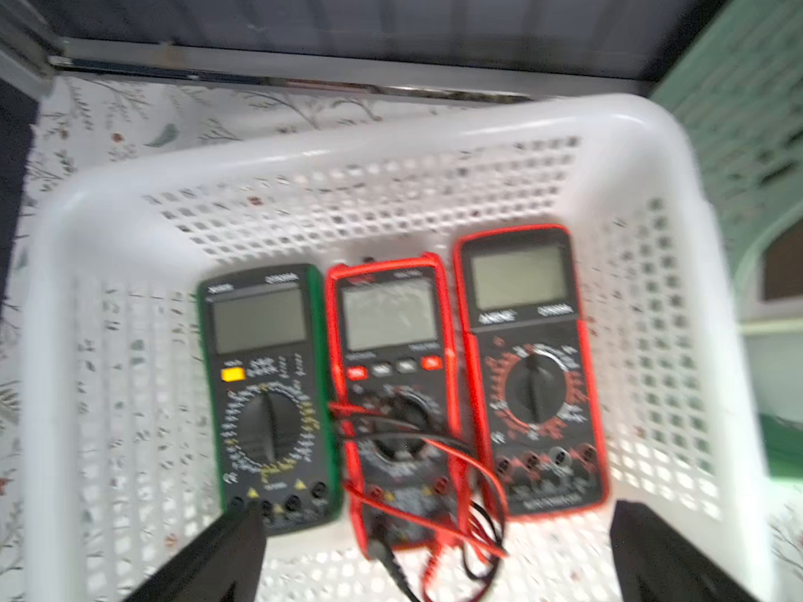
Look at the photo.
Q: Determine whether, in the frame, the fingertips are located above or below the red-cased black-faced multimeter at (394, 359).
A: Below
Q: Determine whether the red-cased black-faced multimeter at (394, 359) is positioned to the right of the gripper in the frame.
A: No
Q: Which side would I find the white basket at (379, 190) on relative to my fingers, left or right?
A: Left
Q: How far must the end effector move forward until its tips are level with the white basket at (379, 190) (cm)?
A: 17.4 cm
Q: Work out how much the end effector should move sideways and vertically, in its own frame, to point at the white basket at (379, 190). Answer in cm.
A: Left 3.2 cm; up 4.6 cm
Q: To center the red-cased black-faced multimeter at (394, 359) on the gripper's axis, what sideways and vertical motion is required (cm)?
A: Left 2.3 cm; down 4.2 cm
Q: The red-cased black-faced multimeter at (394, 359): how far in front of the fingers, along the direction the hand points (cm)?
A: 13.2 cm
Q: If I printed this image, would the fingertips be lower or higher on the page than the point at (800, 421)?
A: Lower
